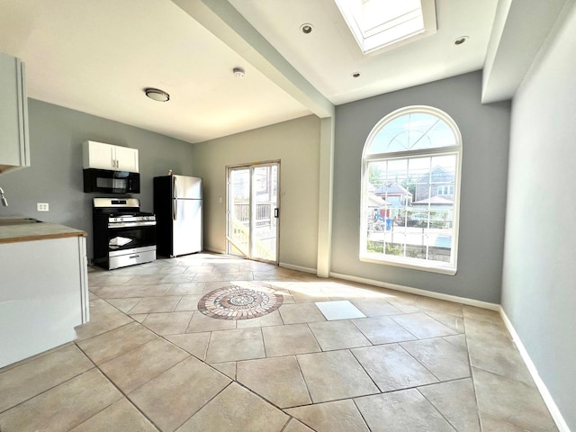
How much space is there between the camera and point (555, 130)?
1.49 m

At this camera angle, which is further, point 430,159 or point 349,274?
point 349,274

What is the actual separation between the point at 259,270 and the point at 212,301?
1.39m

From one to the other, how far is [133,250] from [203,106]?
9.33ft

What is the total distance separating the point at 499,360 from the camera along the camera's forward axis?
173 centimetres

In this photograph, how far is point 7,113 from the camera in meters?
1.60

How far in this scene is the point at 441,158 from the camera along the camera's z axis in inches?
111

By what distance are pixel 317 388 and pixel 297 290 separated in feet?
5.45

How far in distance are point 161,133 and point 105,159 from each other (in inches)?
54.2

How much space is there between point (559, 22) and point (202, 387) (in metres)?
3.28

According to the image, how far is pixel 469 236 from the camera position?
8.68 feet

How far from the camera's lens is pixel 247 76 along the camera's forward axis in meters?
2.68

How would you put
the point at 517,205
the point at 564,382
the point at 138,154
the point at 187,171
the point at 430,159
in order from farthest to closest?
the point at 187,171 → the point at 138,154 → the point at 430,159 → the point at 517,205 → the point at 564,382

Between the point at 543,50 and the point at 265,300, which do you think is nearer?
the point at 543,50

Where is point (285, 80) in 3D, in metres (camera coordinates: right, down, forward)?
(-0.02, -1.50, 2.44)

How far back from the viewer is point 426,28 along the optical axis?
192 cm

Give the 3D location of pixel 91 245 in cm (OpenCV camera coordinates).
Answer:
(-357, 53, 400)

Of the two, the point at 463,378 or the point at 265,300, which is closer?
the point at 463,378

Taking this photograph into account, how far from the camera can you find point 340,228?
356 centimetres

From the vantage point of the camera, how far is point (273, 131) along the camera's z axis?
429 centimetres

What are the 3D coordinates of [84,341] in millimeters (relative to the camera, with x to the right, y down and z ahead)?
(-1725, 1062, 1862)

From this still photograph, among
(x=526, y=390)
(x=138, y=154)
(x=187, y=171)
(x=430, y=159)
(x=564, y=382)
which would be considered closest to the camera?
(x=564, y=382)

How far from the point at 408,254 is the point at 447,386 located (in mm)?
1882
